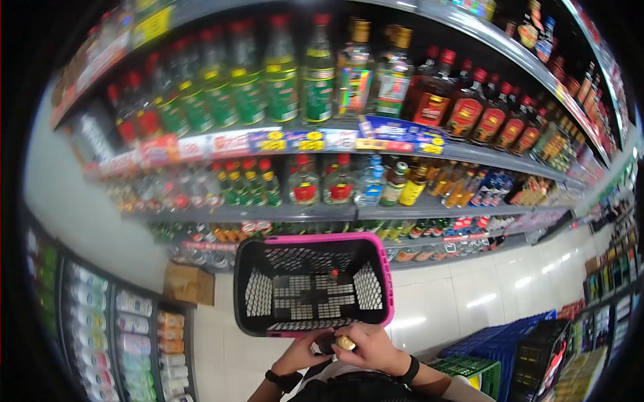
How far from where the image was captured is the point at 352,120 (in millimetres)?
488

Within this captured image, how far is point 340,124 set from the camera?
0.481 m

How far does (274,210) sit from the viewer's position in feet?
2.381

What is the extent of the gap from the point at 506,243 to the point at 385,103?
180.2 cm

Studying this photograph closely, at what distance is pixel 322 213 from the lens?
0.769m

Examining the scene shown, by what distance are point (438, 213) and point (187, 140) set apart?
92.9cm

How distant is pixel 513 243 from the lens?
1359 mm

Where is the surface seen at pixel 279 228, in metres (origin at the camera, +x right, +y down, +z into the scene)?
(-0.280, 0.104, 0.965)

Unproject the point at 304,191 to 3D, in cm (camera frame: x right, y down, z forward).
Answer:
(-10.4, -4.9, 64.6)

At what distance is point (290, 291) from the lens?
1034 millimetres

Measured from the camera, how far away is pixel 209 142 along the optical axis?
398mm

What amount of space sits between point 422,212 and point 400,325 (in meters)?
1.014

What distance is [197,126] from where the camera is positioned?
1.224ft

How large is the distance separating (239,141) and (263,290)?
0.733 metres

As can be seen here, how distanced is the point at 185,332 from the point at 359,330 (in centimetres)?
136.6

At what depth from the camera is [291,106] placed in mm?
406

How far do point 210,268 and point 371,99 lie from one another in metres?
1.286

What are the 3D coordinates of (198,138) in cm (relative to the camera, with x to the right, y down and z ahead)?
(-33.2, -16.3, 39.1)
